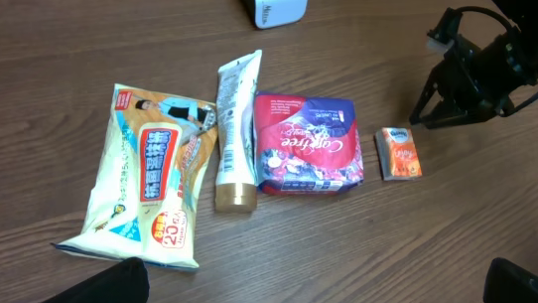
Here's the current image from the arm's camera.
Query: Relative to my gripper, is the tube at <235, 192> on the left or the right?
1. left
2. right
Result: 1.
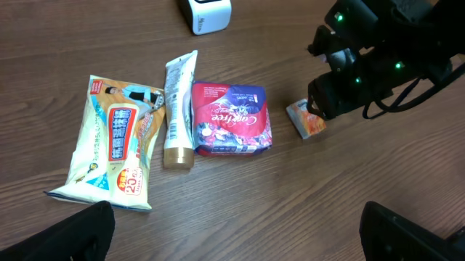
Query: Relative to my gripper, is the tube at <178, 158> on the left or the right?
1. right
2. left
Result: 2.
